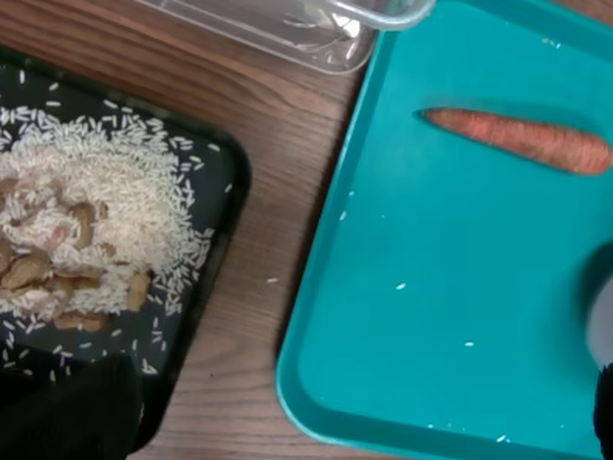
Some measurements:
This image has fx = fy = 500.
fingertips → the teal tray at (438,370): 260 millimetres.
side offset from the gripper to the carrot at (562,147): Right 119 millimetres.
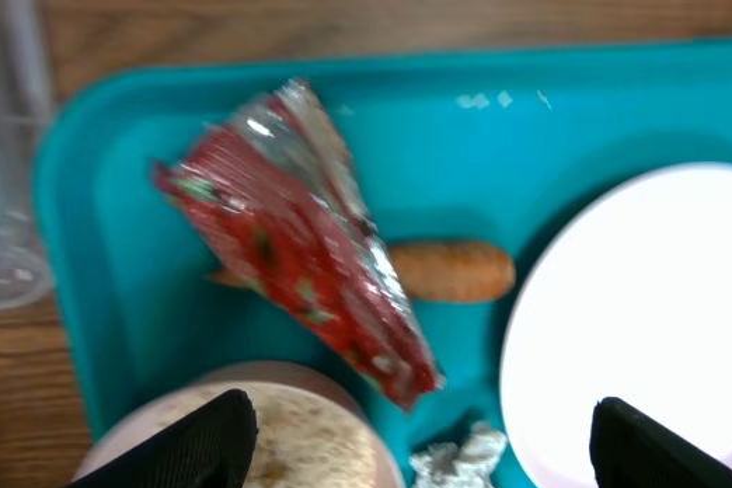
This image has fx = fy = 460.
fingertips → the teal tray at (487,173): 135 millimetres.
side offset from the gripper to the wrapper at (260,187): Left 58 millimetres.
